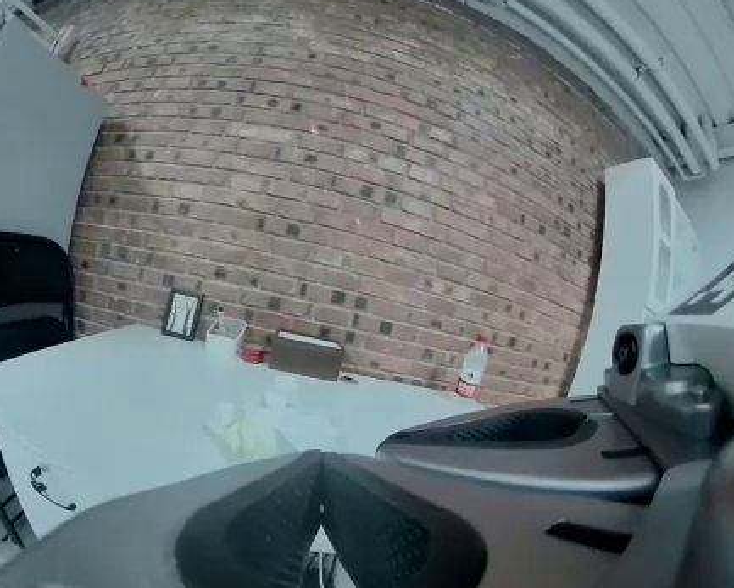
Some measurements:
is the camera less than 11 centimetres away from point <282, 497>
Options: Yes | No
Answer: Yes
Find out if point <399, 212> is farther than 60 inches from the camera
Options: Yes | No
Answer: No
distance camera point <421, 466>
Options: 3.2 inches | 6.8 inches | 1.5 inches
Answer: 3.2 inches
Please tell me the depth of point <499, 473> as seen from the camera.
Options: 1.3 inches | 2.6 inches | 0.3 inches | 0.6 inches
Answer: 2.6 inches
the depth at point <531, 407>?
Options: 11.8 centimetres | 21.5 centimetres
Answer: 11.8 centimetres
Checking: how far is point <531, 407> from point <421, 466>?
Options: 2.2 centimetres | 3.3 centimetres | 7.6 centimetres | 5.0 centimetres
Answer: 7.6 centimetres
